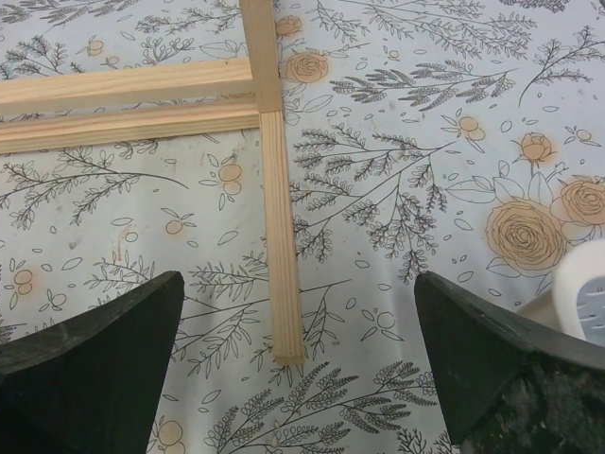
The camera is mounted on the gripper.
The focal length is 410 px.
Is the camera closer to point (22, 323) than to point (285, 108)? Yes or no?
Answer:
yes
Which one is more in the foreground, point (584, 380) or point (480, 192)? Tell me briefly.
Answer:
Point (584, 380), by the look of it.
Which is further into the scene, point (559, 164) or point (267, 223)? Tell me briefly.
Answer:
That would be point (559, 164).
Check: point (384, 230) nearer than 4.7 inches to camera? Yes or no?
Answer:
no
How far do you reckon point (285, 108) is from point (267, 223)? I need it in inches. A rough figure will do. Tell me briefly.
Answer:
Around 4 inches, point to point.
